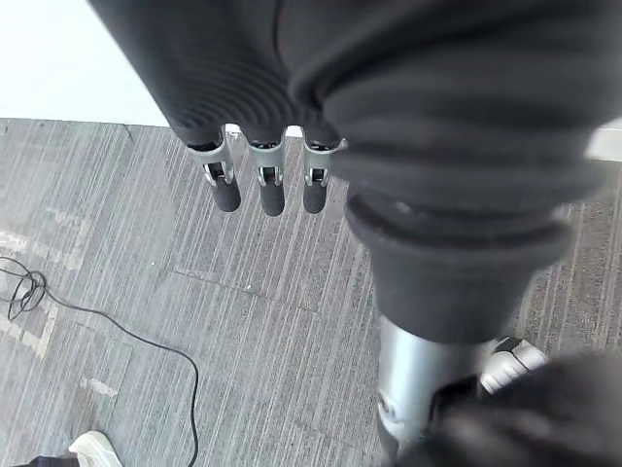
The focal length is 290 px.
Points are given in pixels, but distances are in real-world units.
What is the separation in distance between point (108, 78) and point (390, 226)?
900mm

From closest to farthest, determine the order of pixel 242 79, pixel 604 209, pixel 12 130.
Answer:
pixel 242 79 → pixel 604 209 → pixel 12 130

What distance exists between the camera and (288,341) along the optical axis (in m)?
0.614

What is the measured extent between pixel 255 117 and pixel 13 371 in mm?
1119

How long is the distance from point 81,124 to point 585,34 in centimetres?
121.4

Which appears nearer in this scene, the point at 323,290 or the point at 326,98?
the point at 326,98

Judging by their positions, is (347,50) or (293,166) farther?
(293,166)

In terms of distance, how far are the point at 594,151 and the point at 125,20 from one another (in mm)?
659

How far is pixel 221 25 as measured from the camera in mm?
62

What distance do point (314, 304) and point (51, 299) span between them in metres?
0.754

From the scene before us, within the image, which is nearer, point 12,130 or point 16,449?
point 16,449

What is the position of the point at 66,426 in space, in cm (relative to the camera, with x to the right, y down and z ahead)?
(-60.9, 44.3, 69.3)

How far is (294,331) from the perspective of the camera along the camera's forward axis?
2.017 feet

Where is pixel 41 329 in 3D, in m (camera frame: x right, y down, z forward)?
(-0.743, 0.233, 0.773)

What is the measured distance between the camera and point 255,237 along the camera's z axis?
681mm

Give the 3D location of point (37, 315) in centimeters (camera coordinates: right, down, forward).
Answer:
(-76.5, 20.0, 78.5)

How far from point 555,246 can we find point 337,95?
0.201 ft

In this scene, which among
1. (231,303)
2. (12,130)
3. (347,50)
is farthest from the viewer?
(12,130)

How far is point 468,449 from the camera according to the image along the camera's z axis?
0.303 feet

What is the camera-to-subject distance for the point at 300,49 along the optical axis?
60 mm

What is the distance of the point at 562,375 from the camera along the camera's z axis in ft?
0.324

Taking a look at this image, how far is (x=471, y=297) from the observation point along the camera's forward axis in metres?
0.072

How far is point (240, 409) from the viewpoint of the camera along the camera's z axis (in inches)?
24.03
